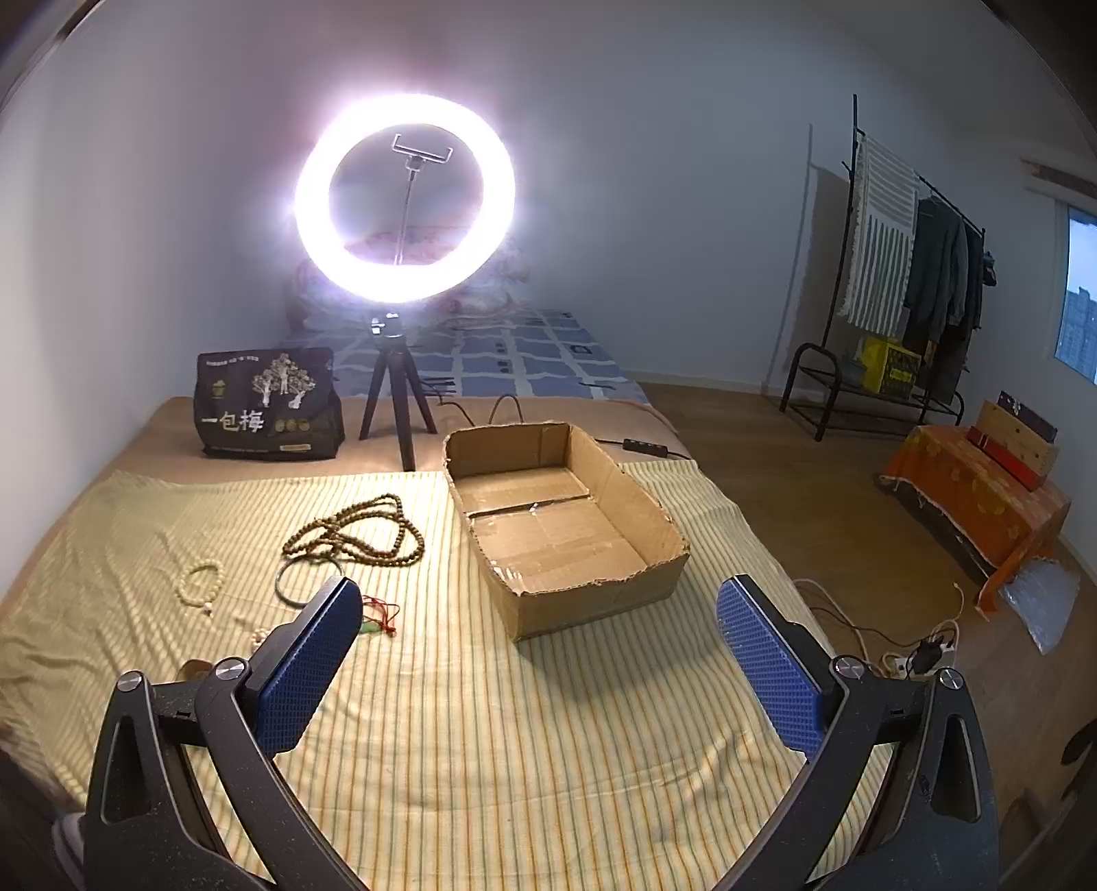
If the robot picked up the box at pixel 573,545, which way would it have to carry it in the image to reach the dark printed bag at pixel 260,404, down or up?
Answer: Up.
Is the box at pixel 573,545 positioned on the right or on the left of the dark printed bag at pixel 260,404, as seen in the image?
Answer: Right.
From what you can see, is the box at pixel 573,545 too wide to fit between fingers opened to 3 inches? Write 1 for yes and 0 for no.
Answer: 1
